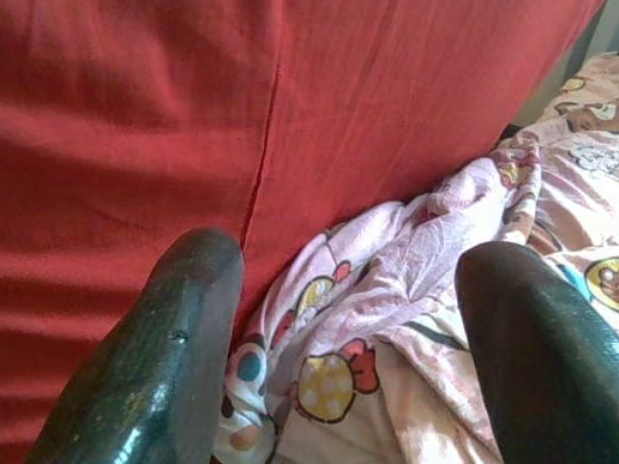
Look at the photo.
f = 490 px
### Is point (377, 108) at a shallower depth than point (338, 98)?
No.

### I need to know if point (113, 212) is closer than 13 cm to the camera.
No.

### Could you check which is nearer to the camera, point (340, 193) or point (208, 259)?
Point (208, 259).

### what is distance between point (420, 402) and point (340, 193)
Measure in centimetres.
22.8 cm.

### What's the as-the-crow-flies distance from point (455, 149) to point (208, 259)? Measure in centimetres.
64.4 cm.

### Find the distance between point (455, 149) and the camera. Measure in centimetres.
68.0 cm.

